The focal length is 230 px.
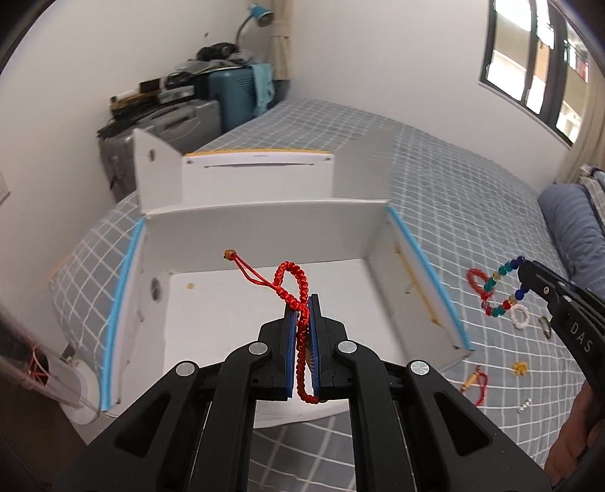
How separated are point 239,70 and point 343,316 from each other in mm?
1000

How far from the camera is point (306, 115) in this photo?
94.1 cm

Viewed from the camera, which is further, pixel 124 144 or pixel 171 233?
pixel 124 144

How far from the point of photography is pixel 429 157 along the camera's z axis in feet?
2.649

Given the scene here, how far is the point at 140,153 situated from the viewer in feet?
0.760

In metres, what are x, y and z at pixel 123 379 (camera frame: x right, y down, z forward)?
(-0.159, 0.117, 0.138)

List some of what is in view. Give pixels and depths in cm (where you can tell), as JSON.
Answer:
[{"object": "open white box", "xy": [264, 302], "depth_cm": 31.6}, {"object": "yellow charm", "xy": [520, 368]}, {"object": "red braided cord bracelet", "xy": [298, 287]}, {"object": "bead bracelet", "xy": [498, 287]}]

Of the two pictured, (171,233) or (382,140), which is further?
(382,140)

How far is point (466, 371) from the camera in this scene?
25.2 centimetres

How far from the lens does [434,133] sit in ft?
3.049

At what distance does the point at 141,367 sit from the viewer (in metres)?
0.178

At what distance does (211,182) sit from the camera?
18.05 inches

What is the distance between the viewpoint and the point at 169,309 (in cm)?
28.5

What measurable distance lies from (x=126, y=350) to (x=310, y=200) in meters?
0.269

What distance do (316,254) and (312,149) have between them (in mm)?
508

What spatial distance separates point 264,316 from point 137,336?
168 millimetres

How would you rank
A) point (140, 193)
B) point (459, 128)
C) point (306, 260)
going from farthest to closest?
point (459, 128) > point (306, 260) > point (140, 193)

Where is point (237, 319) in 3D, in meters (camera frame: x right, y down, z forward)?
(-0.085, 0.094, 0.293)
